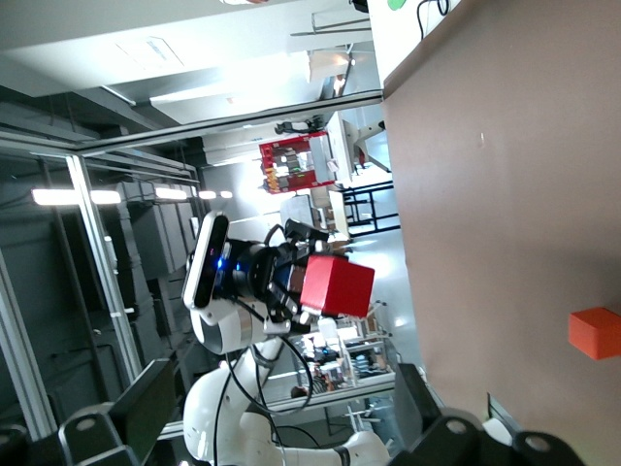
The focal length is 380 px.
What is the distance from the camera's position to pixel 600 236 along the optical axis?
1.717 feet

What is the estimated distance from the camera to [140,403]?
11.8cm

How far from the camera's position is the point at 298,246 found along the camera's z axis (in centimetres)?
43.4

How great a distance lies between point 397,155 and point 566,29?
89.3cm

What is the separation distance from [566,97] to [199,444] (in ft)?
2.638

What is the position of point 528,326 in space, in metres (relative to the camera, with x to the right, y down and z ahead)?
(0.432, 0.185, 0.747)

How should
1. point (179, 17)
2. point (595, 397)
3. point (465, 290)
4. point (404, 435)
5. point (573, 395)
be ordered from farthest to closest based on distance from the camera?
1. point (179, 17)
2. point (465, 290)
3. point (573, 395)
4. point (595, 397)
5. point (404, 435)

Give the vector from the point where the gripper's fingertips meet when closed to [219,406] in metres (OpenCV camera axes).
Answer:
(-0.150, 0.237, 0.482)

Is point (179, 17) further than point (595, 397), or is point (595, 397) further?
point (179, 17)

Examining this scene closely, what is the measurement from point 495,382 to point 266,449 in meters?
0.585

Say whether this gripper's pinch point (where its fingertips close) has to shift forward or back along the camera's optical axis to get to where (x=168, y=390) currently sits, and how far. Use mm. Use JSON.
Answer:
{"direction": "back", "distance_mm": 21}

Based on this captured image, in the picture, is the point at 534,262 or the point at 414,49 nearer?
the point at 534,262

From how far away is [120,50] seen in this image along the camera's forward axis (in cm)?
285.7

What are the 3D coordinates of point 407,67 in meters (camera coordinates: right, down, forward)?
(0.284, -0.506, 1.131)

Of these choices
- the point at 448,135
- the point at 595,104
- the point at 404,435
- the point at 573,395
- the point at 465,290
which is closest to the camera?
the point at 404,435

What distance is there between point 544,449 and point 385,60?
55.53 inches

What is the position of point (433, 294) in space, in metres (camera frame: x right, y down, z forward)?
(0.416, 0.208, 1.300)

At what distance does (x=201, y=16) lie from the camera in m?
2.593

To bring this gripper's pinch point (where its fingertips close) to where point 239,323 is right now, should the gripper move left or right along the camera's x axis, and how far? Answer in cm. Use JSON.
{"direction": "left", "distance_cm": 7.6}

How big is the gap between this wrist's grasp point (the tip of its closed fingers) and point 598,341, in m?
0.535

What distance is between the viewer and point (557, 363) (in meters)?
0.677

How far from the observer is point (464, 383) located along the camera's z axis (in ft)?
3.787

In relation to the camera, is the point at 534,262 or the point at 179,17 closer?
the point at 534,262

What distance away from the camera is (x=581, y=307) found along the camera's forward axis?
0.588 meters

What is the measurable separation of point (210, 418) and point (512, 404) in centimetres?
69.1

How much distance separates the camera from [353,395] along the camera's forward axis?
166.0cm

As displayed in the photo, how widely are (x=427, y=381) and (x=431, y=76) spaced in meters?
1.206
